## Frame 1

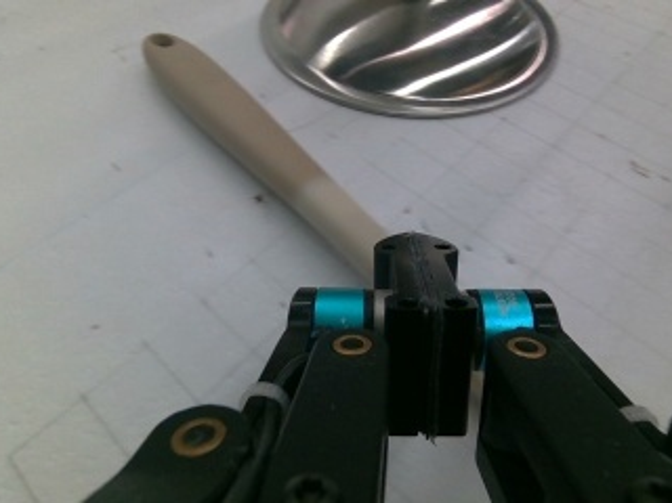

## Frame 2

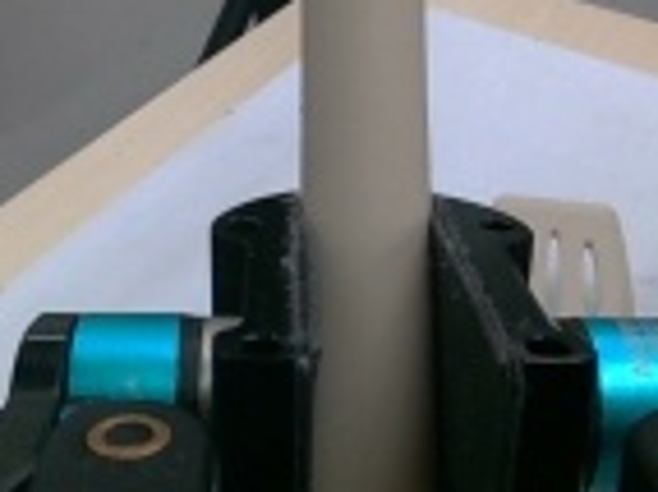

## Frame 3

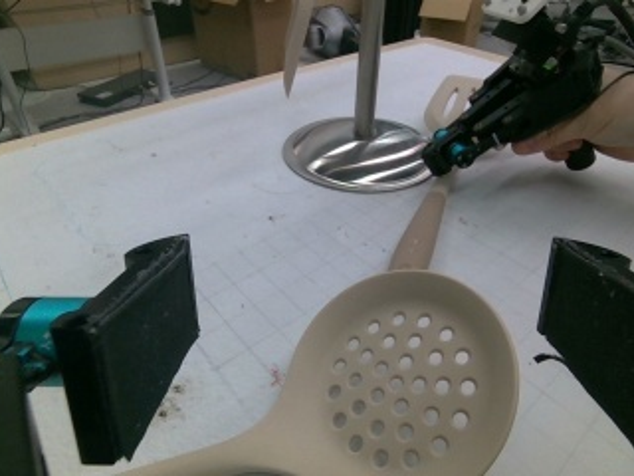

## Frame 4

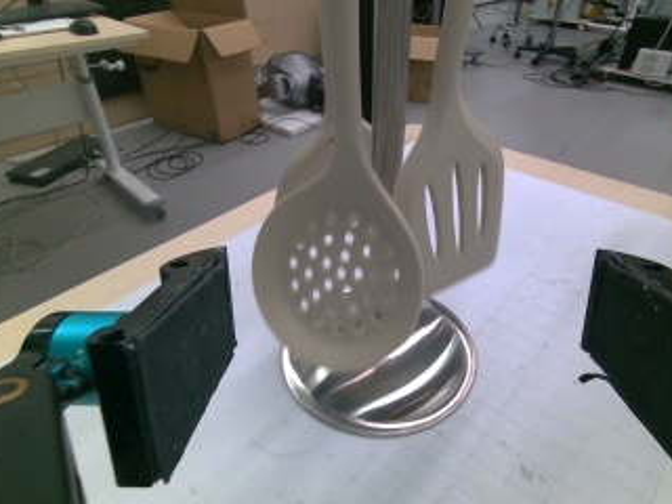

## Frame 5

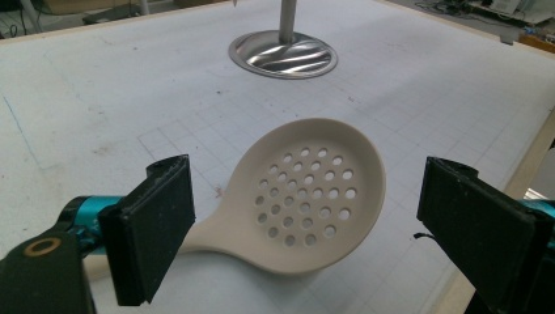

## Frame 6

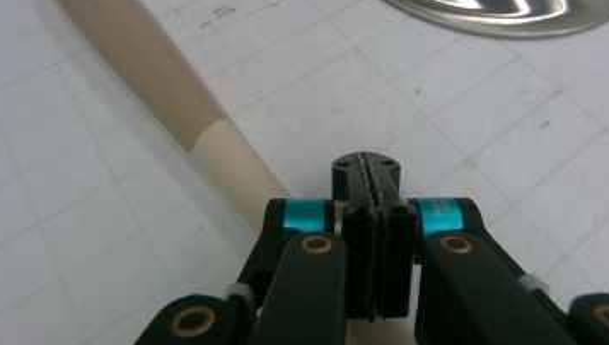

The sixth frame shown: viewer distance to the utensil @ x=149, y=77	12.2 centimeters
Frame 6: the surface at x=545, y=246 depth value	10.4 centimeters
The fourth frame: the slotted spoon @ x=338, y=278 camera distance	22.8 centimeters
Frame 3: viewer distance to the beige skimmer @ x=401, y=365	19.5 centimeters
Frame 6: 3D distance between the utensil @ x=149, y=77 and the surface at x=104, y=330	7.5 centimeters
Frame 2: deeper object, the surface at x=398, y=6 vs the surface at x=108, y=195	The surface at x=108, y=195
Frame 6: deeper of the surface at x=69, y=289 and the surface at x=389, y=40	The surface at x=389, y=40
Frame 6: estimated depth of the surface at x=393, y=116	12.6 centimeters
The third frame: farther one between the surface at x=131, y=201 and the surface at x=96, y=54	The surface at x=96, y=54
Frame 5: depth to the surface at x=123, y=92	29.7 centimeters
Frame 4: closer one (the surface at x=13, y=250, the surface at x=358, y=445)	The surface at x=358, y=445
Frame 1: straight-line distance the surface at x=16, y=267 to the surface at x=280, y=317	8.8 centimeters
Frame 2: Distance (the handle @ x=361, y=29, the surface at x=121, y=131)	58.3 centimeters
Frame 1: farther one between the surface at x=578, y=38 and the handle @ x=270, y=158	The surface at x=578, y=38
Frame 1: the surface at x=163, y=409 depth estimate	12.5 centimeters
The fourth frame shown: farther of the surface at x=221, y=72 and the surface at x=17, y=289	The surface at x=221, y=72
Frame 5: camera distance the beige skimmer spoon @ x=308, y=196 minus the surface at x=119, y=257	11.7 centimeters
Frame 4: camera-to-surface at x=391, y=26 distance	20.7 centimeters
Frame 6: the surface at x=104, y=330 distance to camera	9.9 centimeters
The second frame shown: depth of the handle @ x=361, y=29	9.2 centimeters
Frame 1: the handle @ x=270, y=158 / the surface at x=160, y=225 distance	4.4 centimeters
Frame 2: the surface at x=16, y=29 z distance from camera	201.2 centimeters
